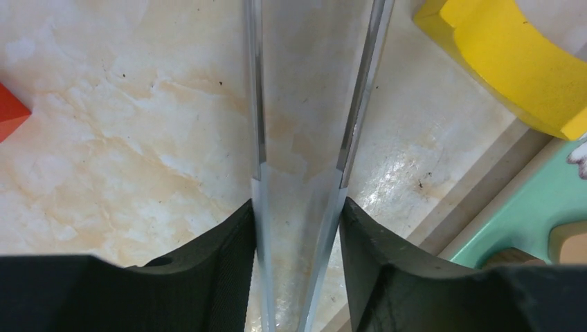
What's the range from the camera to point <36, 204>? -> 15.3 centimeters
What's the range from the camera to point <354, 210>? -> 12.4 centimeters
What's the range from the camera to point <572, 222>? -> 14.8 centimeters
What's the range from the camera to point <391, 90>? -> 13.1 centimeters
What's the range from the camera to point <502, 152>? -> 14.1 centimeters
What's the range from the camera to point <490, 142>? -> 13.9 centimeters
